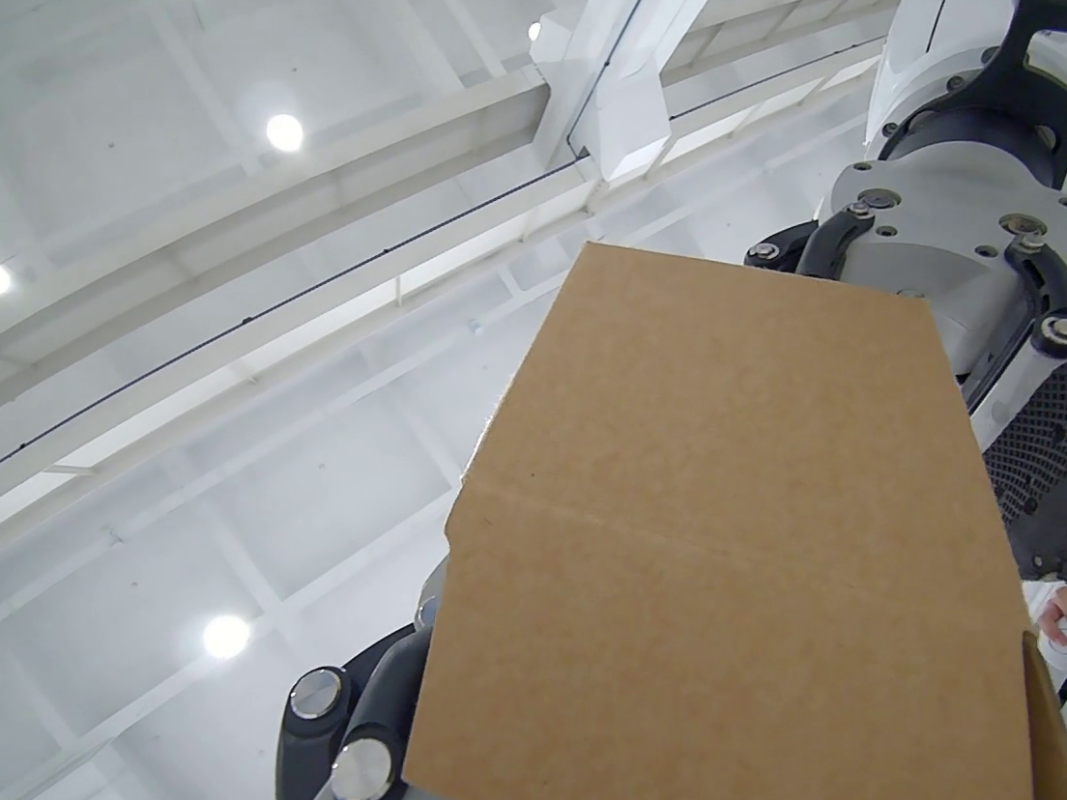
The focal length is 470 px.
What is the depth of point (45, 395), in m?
2.890
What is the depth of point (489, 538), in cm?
6.2
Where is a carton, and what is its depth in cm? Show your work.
Position in the image: (728, 579)
Edge pixels: (447, 539), (1035, 650)
Size in the image = sqrt((1035 - 447)**2 + (650 - 539)**2) = 598 px
True size ~ 7.7 cm
Distance from the camera = focal length * true size / size in the image = 470 * 7.7 / 598 = 6.1 cm
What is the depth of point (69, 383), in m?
2.926
